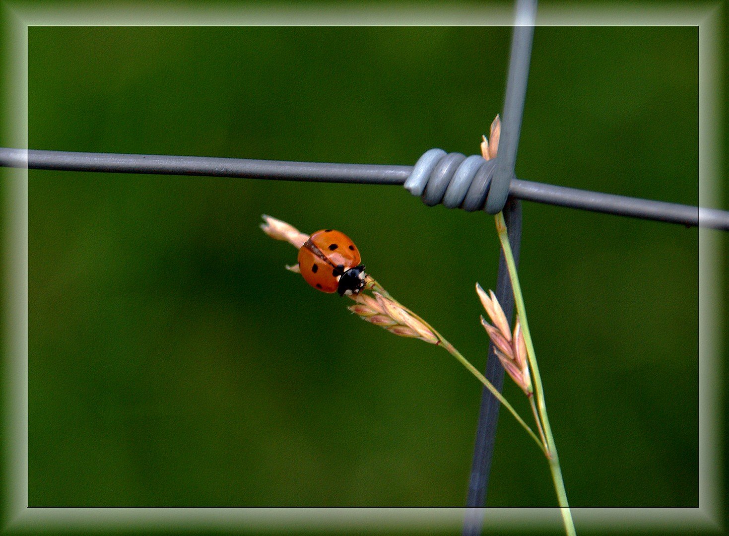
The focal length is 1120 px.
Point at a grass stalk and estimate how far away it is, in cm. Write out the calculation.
Position in the image: (464, 363)
Edges: (369, 276), (547, 453)
Span in pixels = √((547 - 369)² + (453 - 276)²) = 251 px
True span ≈ 2.4 cm
Depth = focal length · true span / span in pixels = 1120 · 2.4 / 251 = 10.7 cm
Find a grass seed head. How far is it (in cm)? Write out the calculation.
Position in the image: (506, 342)
Edges: (477, 284), (530, 394)
Span in pixels = √((530 - 477)² + (394 - 284)²) = 122 px
True span ≈ 1.2 cm
Depth = focal length · true span / span in pixels = 1120 · 1.2 / 122 = 11.0 cm
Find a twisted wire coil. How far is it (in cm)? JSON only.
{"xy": [453, 180], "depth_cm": 10.9}
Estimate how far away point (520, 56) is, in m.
0.10
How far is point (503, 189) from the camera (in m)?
0.11
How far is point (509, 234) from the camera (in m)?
0.11
